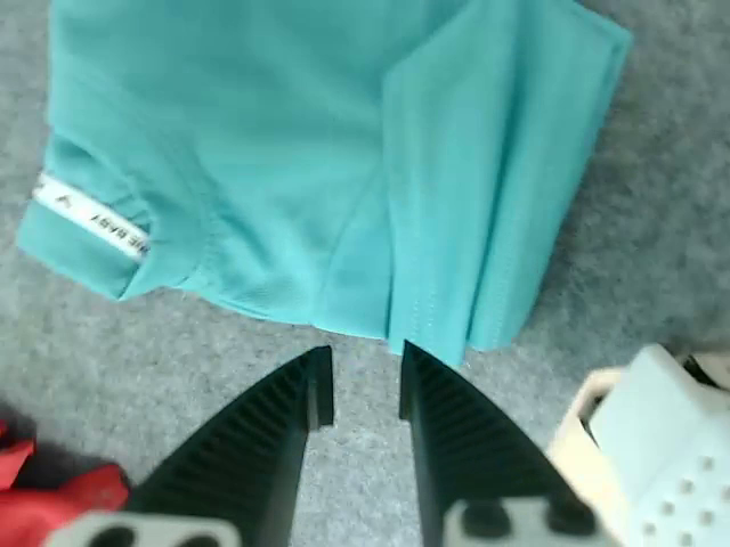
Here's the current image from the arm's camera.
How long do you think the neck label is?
Lengthwise, the neck label comes in at around 44 millimeters.
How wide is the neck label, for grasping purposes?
Measured across, the neck label comes to 11 millimeters.
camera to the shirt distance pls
The shirt lies at roughly 187 millimeters from the camera.
